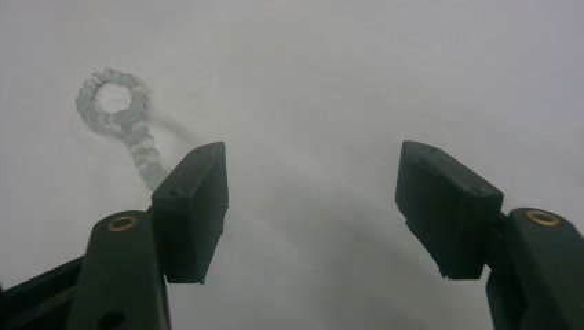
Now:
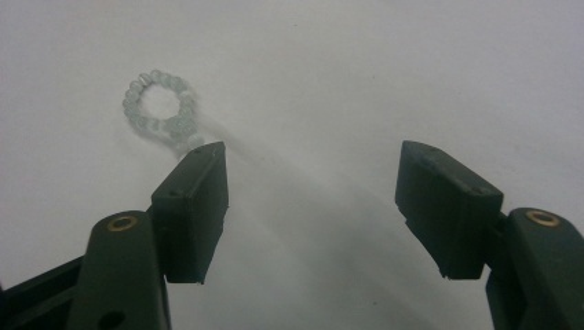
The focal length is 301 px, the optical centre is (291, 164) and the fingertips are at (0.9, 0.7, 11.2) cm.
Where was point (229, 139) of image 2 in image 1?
[181, 130]
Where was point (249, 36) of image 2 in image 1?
[200, 33]
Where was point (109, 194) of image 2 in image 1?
[64, 188]
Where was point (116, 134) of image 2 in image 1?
[70, 130]
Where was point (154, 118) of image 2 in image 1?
[106, 113]
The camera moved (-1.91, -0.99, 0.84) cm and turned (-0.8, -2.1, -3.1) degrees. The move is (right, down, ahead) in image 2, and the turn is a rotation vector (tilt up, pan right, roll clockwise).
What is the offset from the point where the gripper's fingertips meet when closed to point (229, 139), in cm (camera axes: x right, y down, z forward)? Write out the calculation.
In image 1: (181, 130)
Lens distortion: small
Corrected for the turn = (181, 130) rotated by (0.8, 2.1, 3.1) degrees = (195, 121)
Disparity in x = 195 − 229 = -34 px
Pixels from centre = 195 − 291 = -96 px
Depth = (focal length × move right − pixels from centre × move ahead) ÷ disparity = (301 × (-1.91) − (-96) × 0.84) ÷ (-34) = (-574.91 − (-80.64)) ÷ (-34) = -494.27 ÷ (-34) = 14.5 cm
Right of the camera = (x − centre x) × depth ÷ focal length = (229 − 291) × 14.5 ÷ 301 = -3.0 cm
Down from the camera = (y − centre y) × depth ÷ focal length = (139 − 164) × 14.5 ÷ 301 = -1.2 cm
Offset = (right, down, depth) − fingertips = (-3.0, -1.2, 14.5) − (0.9, 0.7, 11.2) = (-3.9, -1.9, 3.3) cm
Would closing now pinch that exact spot? no
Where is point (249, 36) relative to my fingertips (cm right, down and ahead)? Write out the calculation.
In image 1: (200, 33)
Lens distortion: small
Corrected for the turn = (200, 33) rotated by (0.8, 2.1, 3.1) degrees = (219, 25)
Disparity in x = 219 − 249 = -30 px
Pixels from centre = 219 − 291 = -72 px
Depth = (focal length × move right − pixels from centre × move ahead) ÷ disparity = (301 × (-1.91) − (-72) × 0.84) ÷ (-30) = (-574.91 − (-60.48)) ÷ (-30) = -514.43 ÷ (-30) = 17.1 cm
Right of the camera = (x − centre x) × depth ÷ focal length = (249 − 291) × 17.1 ÷ 301 = -2.4 cm
Down from the camera = (y − centre y) × depth ÷ focal length = (36 − 164) × 17.1 ÷ 301 = -7.3 cm
Offset = (right, down, depth) − fingertips = (-2.4, -7.3, 17.1) − (0.9, 0.7, 11.2) = (-3.3, -8.0, 5.9) cm
Would closing now pinch that exact spot? no
